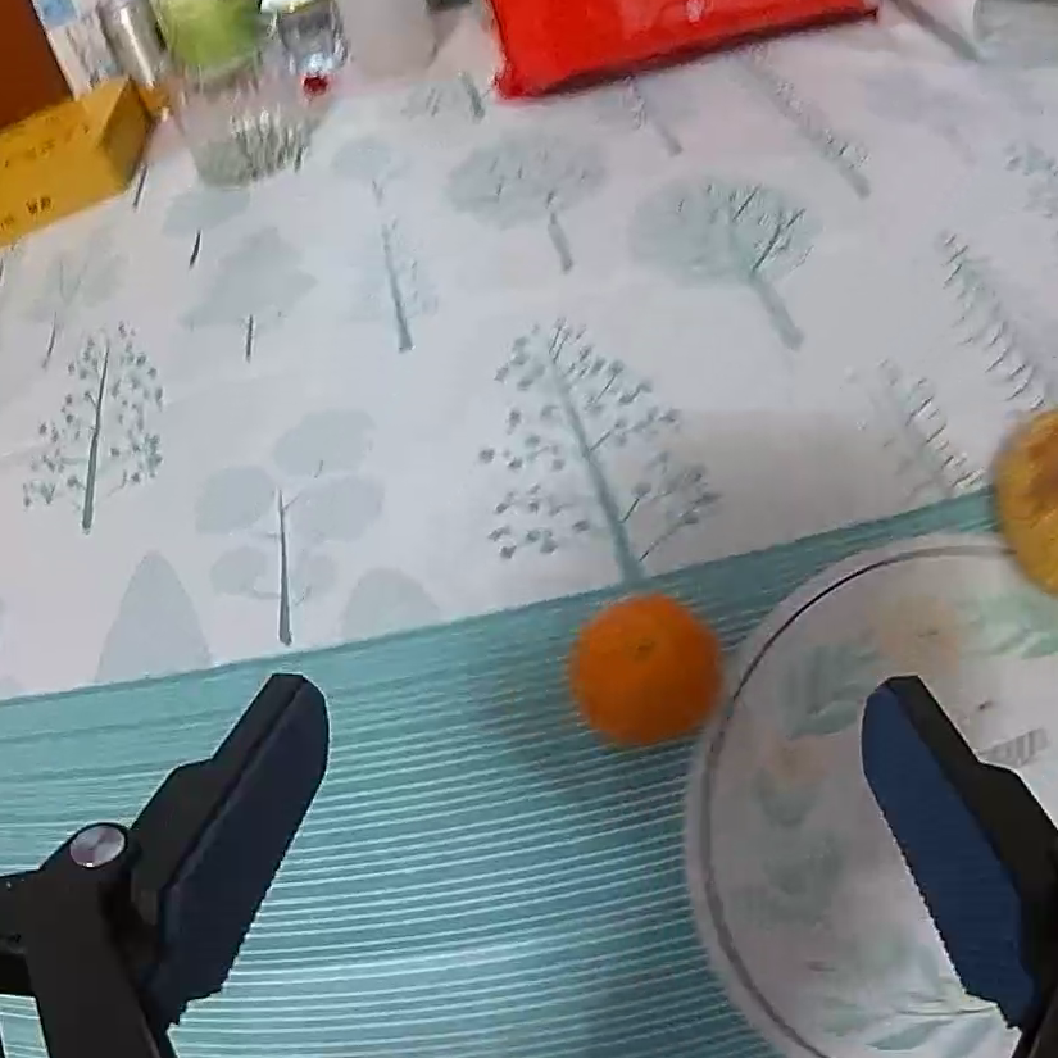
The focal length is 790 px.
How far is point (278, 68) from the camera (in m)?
0.416
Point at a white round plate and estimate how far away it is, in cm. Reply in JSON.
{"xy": [814, 925], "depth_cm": 20.7}
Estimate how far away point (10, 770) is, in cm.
24.0
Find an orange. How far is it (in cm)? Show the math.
Position in the image: (643, 664)
Edge pixels: (643, 595), (643, 744)
Apparent span = 744 - 595 = 149 px
Physical span ≈ 4.5 cm
Distance = focal length × physical span / apparent span = 790 × 4.5 / 149 = 23.9 cm
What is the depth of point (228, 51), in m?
0.444
